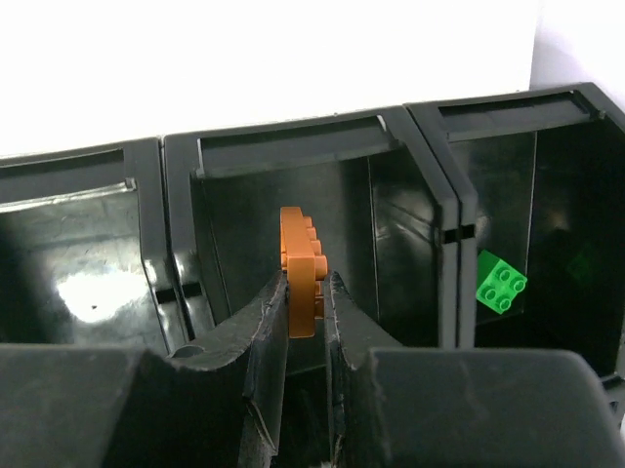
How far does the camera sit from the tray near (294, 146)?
Roughly 18.2cm.

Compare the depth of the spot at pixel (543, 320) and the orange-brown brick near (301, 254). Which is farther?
The spot at pixel (543, 320).

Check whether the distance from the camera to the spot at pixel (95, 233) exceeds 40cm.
No.

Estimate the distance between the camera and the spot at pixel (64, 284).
Roughly 20.8cm.

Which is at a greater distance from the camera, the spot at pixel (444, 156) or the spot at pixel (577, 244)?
The spot at pixel (577, 244).

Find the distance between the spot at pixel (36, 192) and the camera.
Roughly 15.9cm.

